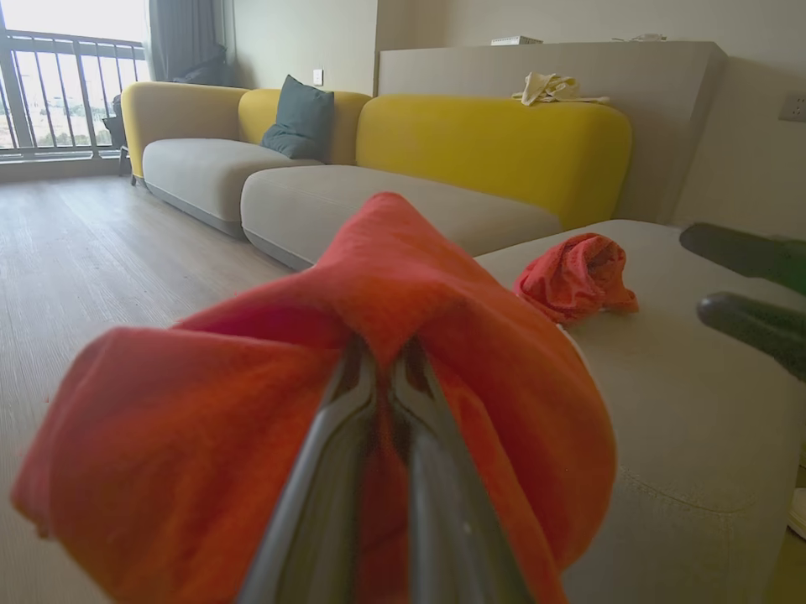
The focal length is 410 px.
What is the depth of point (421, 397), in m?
0.081
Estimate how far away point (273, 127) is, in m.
2.037
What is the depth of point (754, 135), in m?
1.257
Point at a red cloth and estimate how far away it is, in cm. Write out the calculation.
Location: (571, 286)
Opposite edges: (565, 241), (579, 319)
Apparent size = sqrt((579 - 565)^2 + (319 - 241)^2) = 79 px
Actual size: about 10.0 cm
Distance from the camera = focal length * actual size / apparent size = 410 * 10.0 / 79 = 51.9 cm
